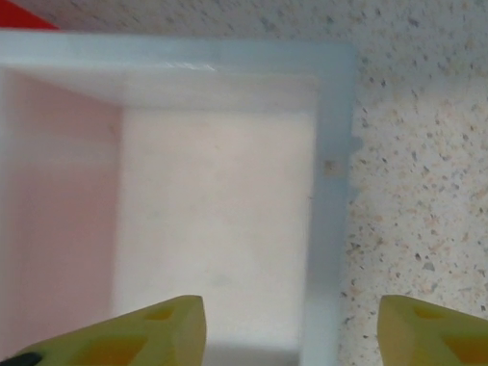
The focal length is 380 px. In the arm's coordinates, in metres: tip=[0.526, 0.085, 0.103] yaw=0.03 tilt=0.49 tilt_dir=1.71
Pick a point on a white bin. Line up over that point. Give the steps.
White bin: pixel (327, 227)
Spot straight below the gripper: (293, 297)
Error right in the picture ~ 0.011 m
Error up in the picture ~ 0.020 m
Picture right, in the arm's axes = (cos(yaw), sin(yaw)) = (cos(0.03), sin(0.03)) = (1.000, 0.030)
Picture up, in the arm's axes = (-sin(yaw), cos(yaw)) = (-0.030, 1.000)
Move = error right * picture right + error up * picture up = 0.011 * (1.000, 0.030) + 0.020 * (-0.030, 1.000) = (0.010, 0.020) m
Goal = tip + move = (0.526, 0.085) + (0.010, 0.020) = (0.536, 0.105) m
Distance to move = sqrt(0.010**2 + 0.020**2) = 0.022 m
Already lined up (within 0.02 m)? 0.022 >= 0.02, so no
